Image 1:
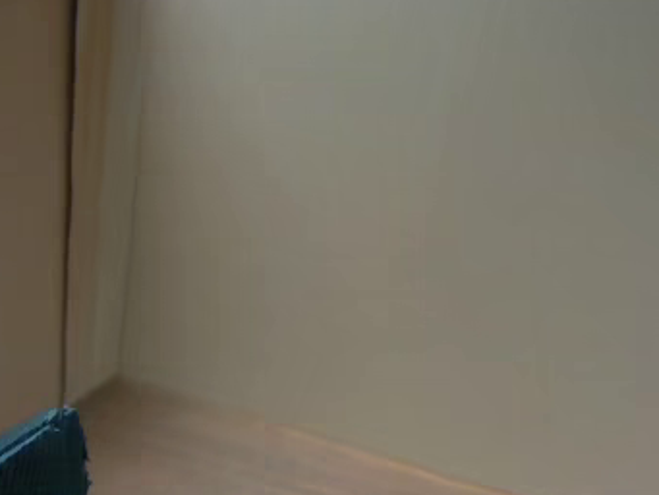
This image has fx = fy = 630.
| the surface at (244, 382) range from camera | 90.2 centimeters |
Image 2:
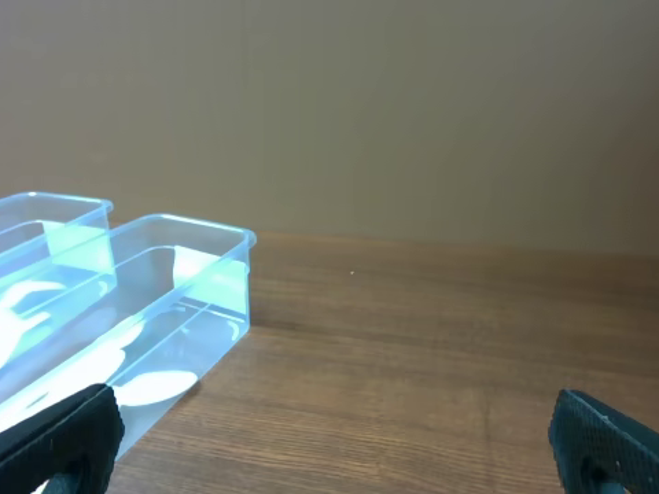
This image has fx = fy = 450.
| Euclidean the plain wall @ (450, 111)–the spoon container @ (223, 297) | 35.6 centimeters |
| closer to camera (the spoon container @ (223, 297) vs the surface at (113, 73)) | the spoon container @ (223, 297) |
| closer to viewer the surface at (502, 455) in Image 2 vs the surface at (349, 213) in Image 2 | the surface at (502, 455) in Image 2 |
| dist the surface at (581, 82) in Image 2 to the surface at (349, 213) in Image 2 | 32.3 centimeters |
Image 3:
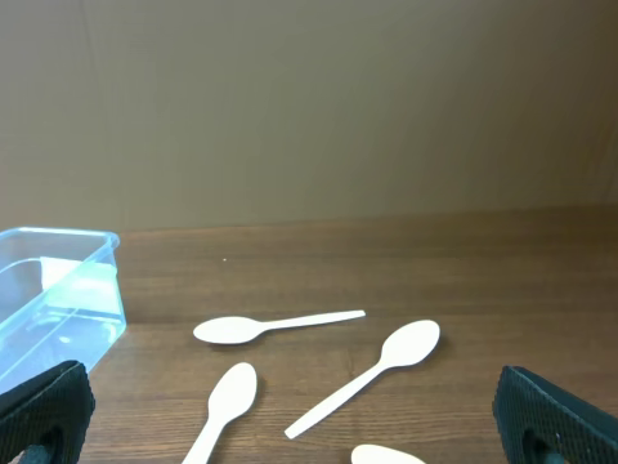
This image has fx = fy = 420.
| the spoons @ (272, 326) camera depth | 41.0 centimeters |
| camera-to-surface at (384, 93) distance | 56.5 centimeters |
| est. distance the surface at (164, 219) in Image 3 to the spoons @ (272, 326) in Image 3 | 29.9 centimeters |
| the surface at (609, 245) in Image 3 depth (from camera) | 54.8 centimeters |
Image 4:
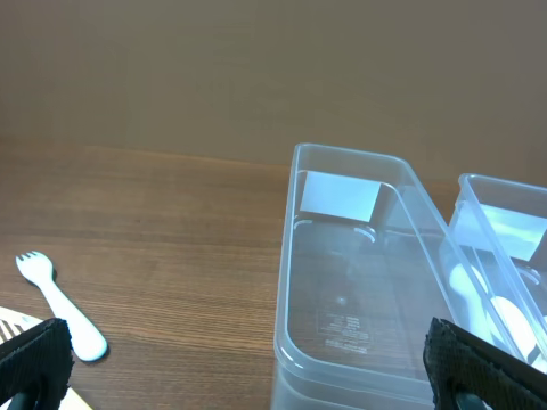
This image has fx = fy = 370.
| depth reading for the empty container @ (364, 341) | 32.0 centimeters |
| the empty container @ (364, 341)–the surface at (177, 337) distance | 15.8 centimeters |
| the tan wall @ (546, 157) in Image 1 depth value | 68.2 centimeters |
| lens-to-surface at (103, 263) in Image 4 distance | 35.7 centimeters |
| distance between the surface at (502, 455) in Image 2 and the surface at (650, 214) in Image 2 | 42.6 centimeters |
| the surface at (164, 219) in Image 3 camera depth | 61.9 centimeters |
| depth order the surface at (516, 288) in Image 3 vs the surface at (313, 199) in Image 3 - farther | the surface at (313, 199) in Image 3 |
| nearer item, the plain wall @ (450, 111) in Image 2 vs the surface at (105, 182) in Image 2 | the plain wall @ (450, 111) in Image 2 |
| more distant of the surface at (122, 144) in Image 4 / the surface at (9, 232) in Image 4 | the surface at (122, 144) in Image 4 |
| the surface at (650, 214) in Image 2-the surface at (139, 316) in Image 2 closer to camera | the surface at (139, 316) in Image 2 |
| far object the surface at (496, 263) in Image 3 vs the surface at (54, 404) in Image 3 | the surface at (496, 263) in Image 3 |
